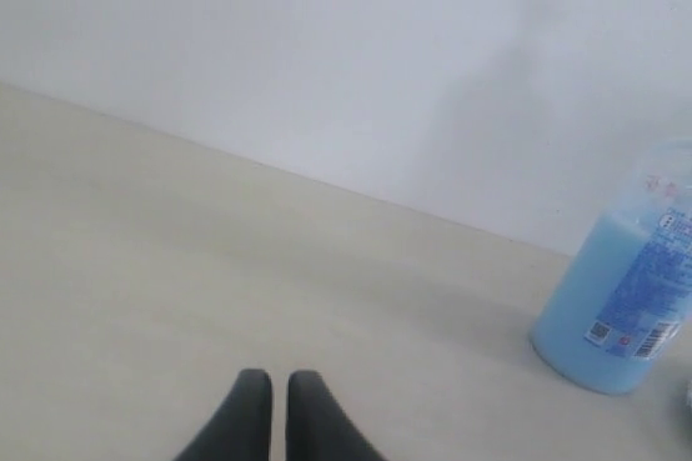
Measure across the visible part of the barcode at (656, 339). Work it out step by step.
True size ≈ 3.5 cm
Endpoints: (640, 358), (671, 322)
Size in pixels = sqrt((671 - 640)^2 + (358 - 322)^2) = 48 px
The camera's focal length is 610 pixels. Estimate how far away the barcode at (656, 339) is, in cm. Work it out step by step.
Depth = focal length * true size / size in pixels = 610 * 3.5 / 48 = 44.5 cm
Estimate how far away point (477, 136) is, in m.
0.64
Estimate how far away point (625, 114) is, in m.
0.60
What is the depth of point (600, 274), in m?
0.46
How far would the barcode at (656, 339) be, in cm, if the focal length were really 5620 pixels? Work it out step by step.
Depth = focal length * true size / size in pixels = 5620 * 3.5 / 48 = 409.8 cm
